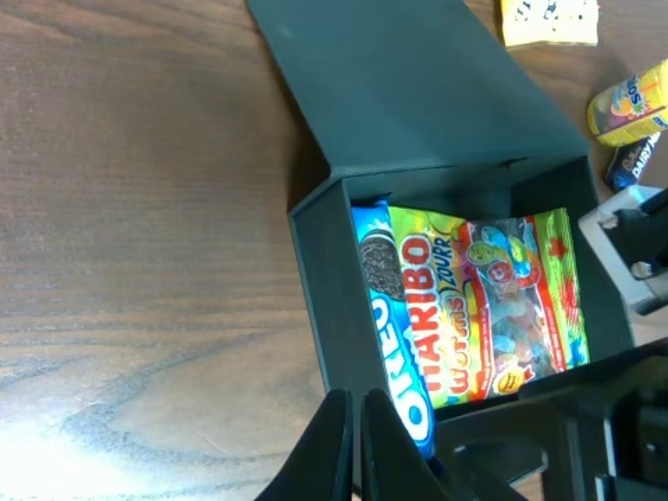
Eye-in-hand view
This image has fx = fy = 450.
more distant of the point at (x=134, y=337) / the point at (x=446, y=412): The point at (x=446, y=412).
sensor-to-point at (x=651, y=130) distance: 39.5 cm.
the point at (x=134, y=267) distance from lens: 25.9 cm.
farther from viewpoint the point at (x=46, y=210) vs the point at (x=226, y=48): The point at (x=226, y=48).
the point at (x=518, y=127) distance from lens: 29.3 cm.
the point at (x=518, y=127) distance from the point at (x=134, y=337): 26.9 cm.
